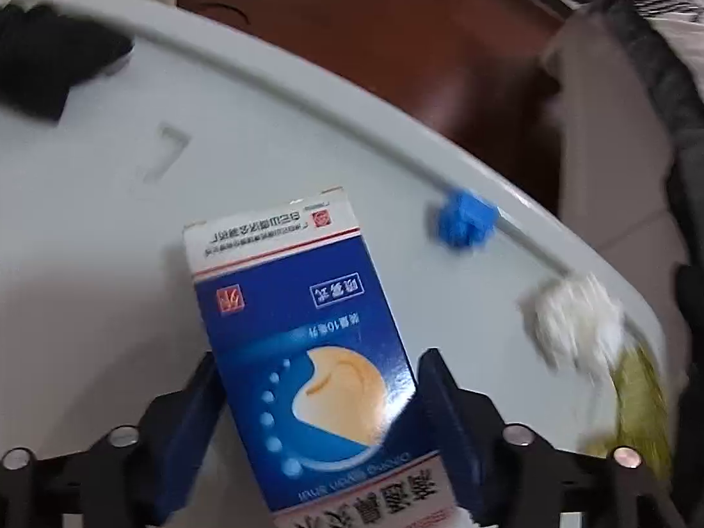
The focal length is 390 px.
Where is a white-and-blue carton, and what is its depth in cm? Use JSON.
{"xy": [299, 324], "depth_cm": 9.6}
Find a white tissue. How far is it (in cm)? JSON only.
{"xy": [580, 329], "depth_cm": 14.5}
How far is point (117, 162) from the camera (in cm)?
14.0
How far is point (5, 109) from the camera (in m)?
0.134
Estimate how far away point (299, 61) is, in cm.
17.4
